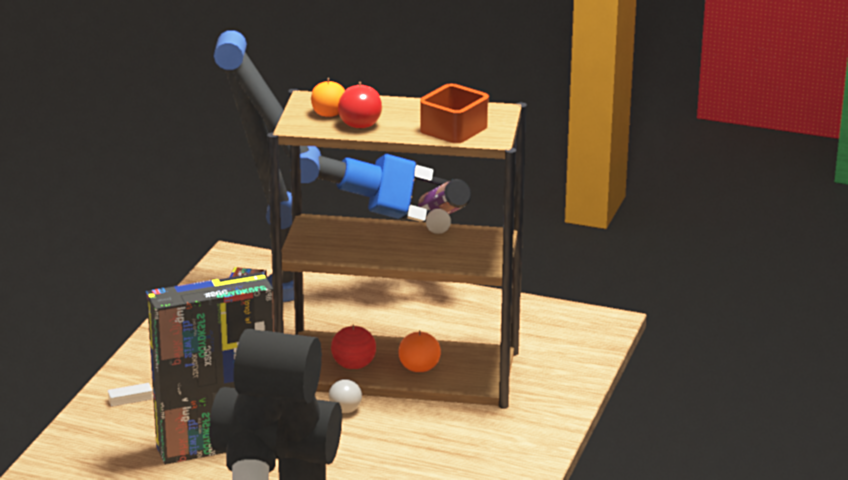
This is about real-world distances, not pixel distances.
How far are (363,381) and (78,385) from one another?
5.963 ft

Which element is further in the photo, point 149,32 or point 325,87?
point 149,32

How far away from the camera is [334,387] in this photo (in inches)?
143.64

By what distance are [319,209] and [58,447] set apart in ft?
8.929

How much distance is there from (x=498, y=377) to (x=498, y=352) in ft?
0.279

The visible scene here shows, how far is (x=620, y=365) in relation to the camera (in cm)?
381.7

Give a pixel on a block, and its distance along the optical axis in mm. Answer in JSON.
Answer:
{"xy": [130, 395], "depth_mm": 3684}

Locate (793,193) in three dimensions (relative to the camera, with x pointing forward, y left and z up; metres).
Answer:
(6.349, -1.096, 0.138)

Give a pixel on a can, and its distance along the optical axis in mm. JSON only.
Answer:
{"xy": [447, 197], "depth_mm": 3866}

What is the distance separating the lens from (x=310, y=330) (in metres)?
3.884

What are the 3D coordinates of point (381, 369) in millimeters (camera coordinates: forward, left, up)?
(3765, 75, -228)

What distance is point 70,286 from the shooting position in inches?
229.36

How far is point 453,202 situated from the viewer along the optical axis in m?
3.867

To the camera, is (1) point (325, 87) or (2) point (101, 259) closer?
(1) point (325, 87)

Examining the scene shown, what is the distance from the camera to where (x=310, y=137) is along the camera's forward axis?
3.501 m

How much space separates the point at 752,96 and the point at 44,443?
363.5 cm

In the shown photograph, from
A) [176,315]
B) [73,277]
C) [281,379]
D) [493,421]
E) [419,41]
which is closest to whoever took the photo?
[281,379]

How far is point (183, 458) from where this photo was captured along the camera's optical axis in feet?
11.591

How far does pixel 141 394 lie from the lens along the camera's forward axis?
369.1cm
